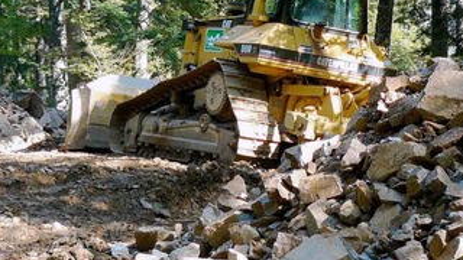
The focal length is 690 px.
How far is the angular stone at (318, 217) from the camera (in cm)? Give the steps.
Edge pixels: (316, 201), (316, 234)
True size: about 22.4 cm
Apparent size = 234 - 201 = 33 px
Depth = focal length * true size / apparent size = 690 * 22.4 / 33 = 468.4 cm
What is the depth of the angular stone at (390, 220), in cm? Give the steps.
Edge pixels: (371, 232), (401, 206)
True size: about 26.4 cm
Apparent size = sqrt((401 - 371)^2 + (232 - 206)^2) = 40 px
Depth = focal length * true size / apparent size = 690 * 26.4 / 40 = 455.4 cm
